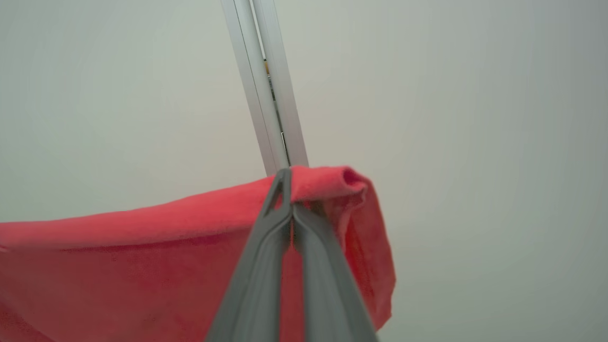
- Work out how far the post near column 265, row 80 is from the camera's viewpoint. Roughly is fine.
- 380 millimeters
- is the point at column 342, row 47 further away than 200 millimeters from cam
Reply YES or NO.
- YES
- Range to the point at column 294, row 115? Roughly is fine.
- 389 millimeters
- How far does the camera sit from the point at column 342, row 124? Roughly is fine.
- 383 millimeters
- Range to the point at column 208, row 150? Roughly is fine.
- 421 millimeters
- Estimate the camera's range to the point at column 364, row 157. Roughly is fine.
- 395 millimeters
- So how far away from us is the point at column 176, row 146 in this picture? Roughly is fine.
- 427 millimeters
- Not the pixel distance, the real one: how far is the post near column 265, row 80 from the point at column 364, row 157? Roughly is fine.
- 189 millimeters
